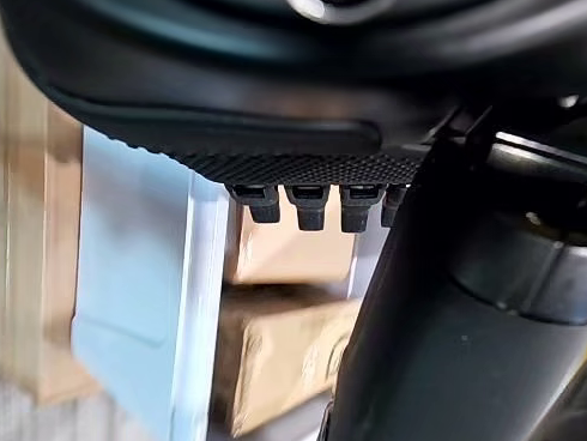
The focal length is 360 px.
Q: Estimate depth: pixel (345, 382). Round it. Say it as you would aloud.
A: Three inches
Q: Of pixel (318, 373) and pixel (145, 66), which sits deeper in the scene?
A: Pixel (318, 373)
Q: Estimate depth: pixel (470, 289). Round it. Say it as you would aloud.
A: Two inches
Q: What's the straight distance from pixel (470, 289) over to pixel (434, 103)? Round it. Say it as you would aloud.
A: One inch
